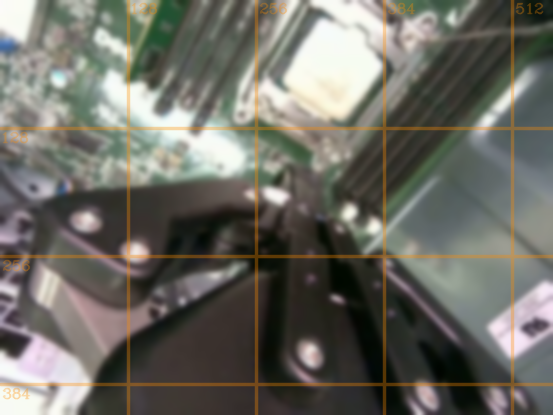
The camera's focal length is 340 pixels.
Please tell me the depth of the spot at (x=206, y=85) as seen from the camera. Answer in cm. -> 18.7 cm
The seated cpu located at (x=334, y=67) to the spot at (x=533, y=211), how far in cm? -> 11.6 cm
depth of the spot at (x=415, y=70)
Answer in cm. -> 18.8 cm
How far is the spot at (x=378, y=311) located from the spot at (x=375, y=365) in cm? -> 1.4 cm
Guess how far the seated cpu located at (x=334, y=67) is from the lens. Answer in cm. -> 17.9 cm
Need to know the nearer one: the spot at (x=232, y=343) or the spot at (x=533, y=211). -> the spot at (x=232, y=343)
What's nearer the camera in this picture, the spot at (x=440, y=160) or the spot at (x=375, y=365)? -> the spot at (x=375, y=365)
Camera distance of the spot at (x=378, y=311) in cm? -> 8.4 cm
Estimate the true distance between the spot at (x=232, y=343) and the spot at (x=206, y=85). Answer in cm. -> 15.5 cm
